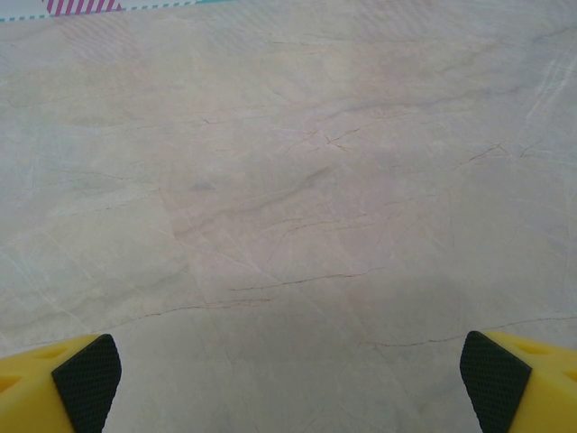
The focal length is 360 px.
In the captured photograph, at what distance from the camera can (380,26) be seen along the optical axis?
0.300m

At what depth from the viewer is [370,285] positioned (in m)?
0.164

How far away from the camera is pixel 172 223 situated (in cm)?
19.6

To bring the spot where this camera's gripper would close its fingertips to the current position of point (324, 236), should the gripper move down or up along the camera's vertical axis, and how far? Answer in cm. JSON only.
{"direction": "up", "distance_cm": 2.5}

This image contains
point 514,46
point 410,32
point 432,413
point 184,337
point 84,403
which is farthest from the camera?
point 410,32

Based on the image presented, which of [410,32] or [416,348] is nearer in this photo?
[416,348]

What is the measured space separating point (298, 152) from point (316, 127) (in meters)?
0.025

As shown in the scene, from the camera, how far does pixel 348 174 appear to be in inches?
8.08

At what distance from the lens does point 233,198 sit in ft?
0.662

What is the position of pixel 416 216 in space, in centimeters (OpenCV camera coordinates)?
(6.9, -0.1, 18.4)

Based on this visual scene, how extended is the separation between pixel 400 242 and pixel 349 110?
0.106 metres

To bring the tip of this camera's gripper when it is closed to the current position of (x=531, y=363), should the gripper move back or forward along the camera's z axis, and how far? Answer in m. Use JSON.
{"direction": "back", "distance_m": 0.023}

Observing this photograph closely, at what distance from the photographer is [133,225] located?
19.8 centimetres

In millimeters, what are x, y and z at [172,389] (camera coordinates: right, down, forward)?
(-46, 70, 145)

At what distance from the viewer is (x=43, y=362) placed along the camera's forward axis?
2.89 inches

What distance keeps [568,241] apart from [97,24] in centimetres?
42.5

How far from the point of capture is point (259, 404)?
13.8 centimetres

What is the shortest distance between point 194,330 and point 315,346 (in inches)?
2.15

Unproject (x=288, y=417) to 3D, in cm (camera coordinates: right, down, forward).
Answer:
(0.1, 7.6, 13.5)

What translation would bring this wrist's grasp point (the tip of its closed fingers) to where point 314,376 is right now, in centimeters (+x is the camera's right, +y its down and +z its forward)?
(1.1, 2.9, 5.0)

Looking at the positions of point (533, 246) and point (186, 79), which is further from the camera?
point (186, 79)

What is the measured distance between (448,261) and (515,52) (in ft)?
0.643

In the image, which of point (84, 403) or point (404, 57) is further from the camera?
point (404, 57)

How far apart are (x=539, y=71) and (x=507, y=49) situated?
34 millimetres

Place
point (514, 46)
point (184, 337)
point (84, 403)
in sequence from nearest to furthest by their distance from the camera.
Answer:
point (84, 403) → point (184, 337) → point (514, 46)

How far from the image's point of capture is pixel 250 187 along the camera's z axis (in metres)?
0.206

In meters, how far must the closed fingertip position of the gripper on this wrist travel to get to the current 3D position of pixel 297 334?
0.063
